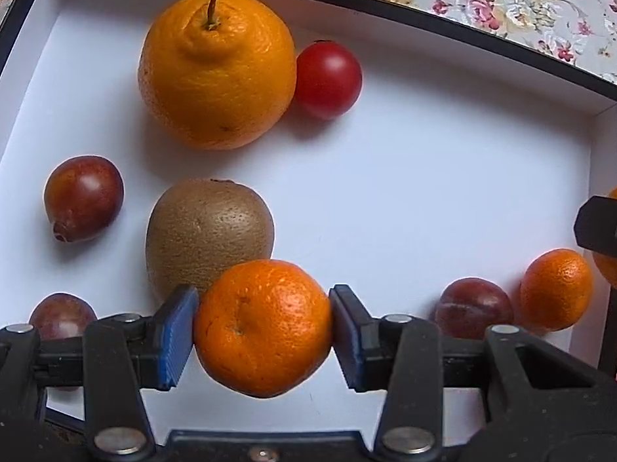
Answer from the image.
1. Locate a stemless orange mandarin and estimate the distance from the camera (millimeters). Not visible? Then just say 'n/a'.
263,327, 126 millimetres
